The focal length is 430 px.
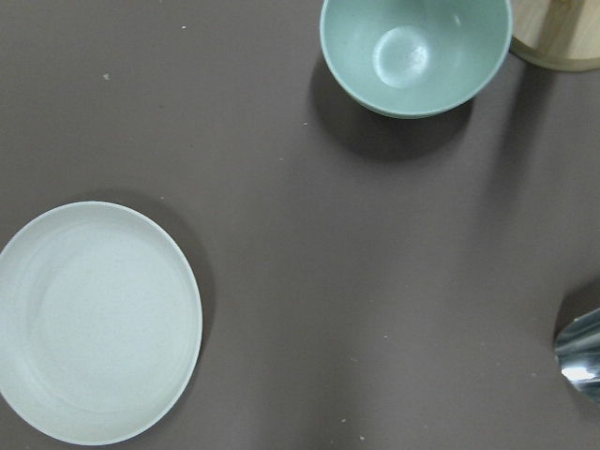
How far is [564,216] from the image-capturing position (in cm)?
34.0

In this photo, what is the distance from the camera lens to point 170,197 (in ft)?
1.266

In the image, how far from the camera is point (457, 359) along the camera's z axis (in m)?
0.344

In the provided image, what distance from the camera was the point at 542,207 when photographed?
1.124ft

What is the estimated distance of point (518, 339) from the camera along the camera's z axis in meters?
0.339

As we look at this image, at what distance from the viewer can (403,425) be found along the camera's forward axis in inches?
13.66

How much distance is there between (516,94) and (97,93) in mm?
366

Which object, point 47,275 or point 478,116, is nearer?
point 478,116

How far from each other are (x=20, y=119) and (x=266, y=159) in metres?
0.244

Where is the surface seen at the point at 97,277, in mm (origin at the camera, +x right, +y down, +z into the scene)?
(-181, 48, 387)

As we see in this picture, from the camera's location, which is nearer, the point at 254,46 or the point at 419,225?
the point at 419,225

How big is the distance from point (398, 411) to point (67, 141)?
0.376 meters

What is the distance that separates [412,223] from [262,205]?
0.127 m

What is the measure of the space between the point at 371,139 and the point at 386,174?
3.3 cm

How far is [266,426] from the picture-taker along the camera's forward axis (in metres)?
0.361

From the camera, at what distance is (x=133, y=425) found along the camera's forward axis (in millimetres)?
361

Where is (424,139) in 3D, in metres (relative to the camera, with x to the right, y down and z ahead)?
(0.102, -0.070, 0.358)

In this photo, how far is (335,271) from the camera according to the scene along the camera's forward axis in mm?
362

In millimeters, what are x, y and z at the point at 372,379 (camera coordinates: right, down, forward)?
(58, 127, 352)

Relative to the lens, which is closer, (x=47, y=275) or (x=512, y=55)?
(x=512, y=55)

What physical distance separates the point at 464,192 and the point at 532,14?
152 mm
